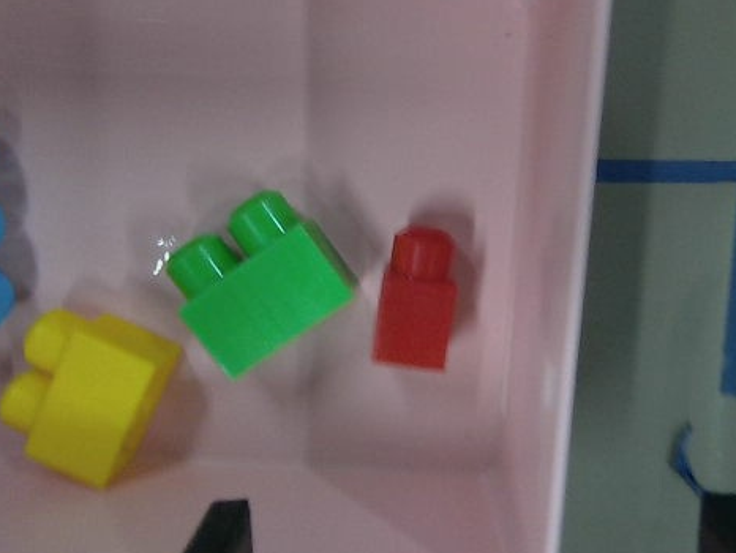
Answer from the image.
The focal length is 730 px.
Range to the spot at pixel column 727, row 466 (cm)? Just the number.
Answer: 33.6
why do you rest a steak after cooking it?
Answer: so it keeps its juices
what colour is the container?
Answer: pale pink
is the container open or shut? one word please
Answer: open
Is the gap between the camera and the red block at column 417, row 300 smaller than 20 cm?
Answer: no
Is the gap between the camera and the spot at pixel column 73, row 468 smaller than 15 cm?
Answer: no
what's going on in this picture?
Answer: a few colourful toy building blocks are lying in a shallow container, seen from above with dark gripper tips at the bottom edge.
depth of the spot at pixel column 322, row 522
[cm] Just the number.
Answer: 30.7
